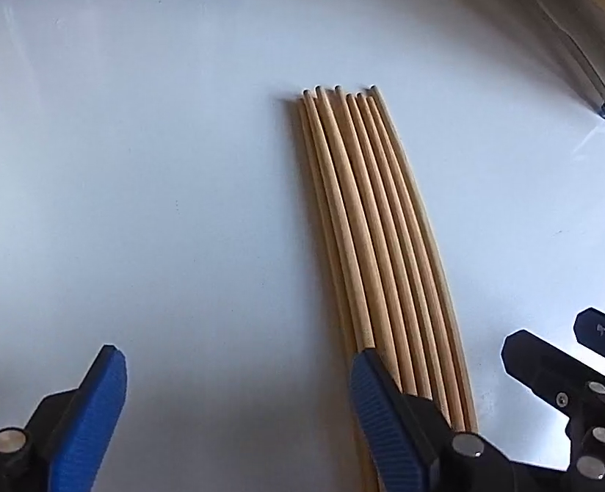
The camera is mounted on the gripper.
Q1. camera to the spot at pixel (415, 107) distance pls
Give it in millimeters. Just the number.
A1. 265

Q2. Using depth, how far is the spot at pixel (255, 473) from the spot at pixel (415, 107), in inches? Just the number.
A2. 8.7

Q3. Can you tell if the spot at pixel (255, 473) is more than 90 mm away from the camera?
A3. Yes.

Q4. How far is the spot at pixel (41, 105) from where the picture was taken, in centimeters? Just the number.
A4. 20.9

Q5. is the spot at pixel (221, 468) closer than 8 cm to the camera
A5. No.

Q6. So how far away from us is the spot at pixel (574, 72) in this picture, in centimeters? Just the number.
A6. 34.8

